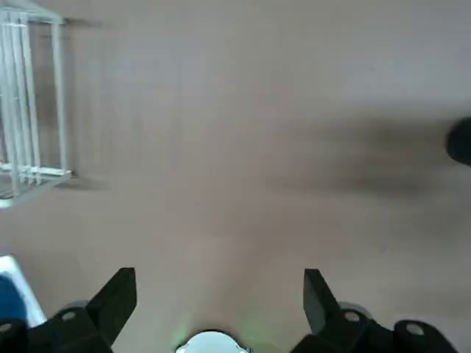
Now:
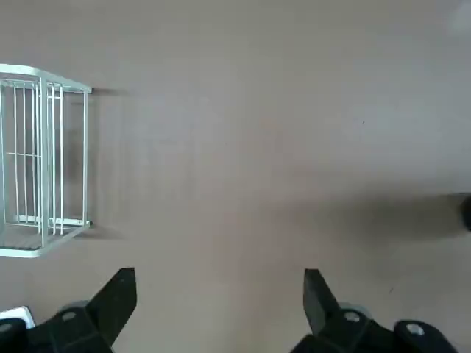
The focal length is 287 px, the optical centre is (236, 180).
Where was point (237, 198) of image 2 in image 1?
[228, 150]
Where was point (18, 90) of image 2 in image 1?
out of view
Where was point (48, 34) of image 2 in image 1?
out of view
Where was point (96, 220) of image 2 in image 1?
[77, 170]
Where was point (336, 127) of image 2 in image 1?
[340, 75]
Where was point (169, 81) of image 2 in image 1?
[153, 14]
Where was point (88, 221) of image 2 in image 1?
[69, 171]
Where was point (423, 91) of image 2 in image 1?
[443, 35]
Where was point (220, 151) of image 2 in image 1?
[210, 97]
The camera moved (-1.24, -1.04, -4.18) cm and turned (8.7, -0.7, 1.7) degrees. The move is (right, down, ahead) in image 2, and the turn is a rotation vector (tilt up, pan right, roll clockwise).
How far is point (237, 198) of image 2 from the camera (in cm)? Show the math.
Same point in image 1: (228, 150)
Lens distortion: small
With the camera's turn undone = (228, 150) rotated by (-8.7, 0.7, -1.7) degrees = (231, 194)
Disparity in x = 231 - 237 = -6 px, too small to triangulate
Depth by eye ≈ 64.3 cm
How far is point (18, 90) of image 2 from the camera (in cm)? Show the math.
Same point in image 1: out of view, so can't triangulate
Depth by eye ≈ 61.8 cm
